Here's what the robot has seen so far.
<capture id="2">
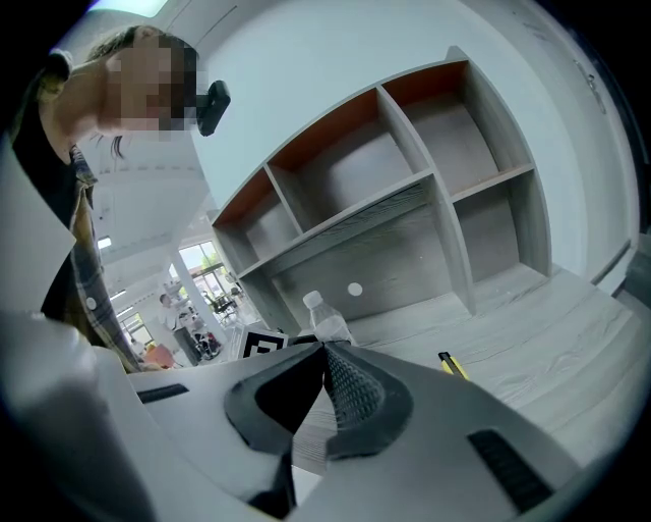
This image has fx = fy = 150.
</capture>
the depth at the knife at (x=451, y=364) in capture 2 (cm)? The camera is 19.9 cm from the knife at (x=451, y=364) in capture 2.
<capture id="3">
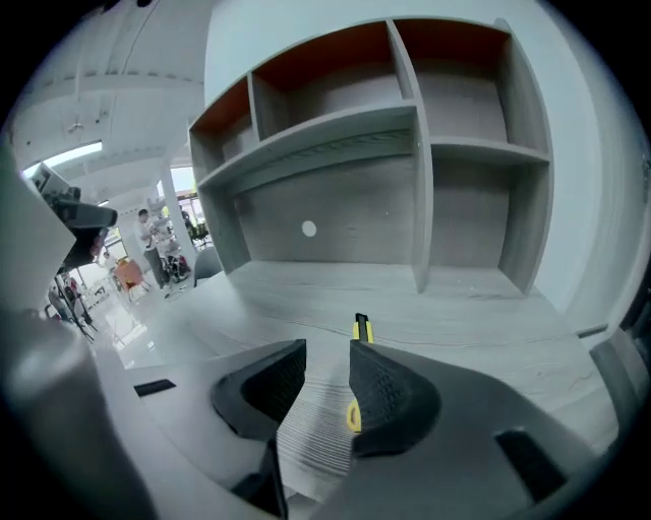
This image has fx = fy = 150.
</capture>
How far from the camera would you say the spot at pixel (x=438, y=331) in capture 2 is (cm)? Approximately 30.4 cm.
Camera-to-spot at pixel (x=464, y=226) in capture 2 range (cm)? Roughly 33.2 cm.
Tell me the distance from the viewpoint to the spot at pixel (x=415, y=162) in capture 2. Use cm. Approximately 27.6 cm.
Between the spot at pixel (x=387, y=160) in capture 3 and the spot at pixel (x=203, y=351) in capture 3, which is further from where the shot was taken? the spot at pixel (x=387, y=160) in capture 3
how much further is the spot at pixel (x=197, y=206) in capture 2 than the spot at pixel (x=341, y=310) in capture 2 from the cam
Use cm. Estimated 163.3 cm.
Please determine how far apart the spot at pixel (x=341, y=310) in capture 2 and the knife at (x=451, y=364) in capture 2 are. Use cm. Roughly 38.6 cm in a straight line.
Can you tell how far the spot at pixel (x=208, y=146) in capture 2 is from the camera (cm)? Roughly 50.2 cm.
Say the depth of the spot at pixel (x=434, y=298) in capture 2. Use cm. About 41.5 cm from the camera.
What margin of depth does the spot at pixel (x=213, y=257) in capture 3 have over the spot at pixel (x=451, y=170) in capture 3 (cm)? That's about 48.6 cm.
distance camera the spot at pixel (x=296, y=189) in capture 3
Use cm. Close to 41.2 cm.
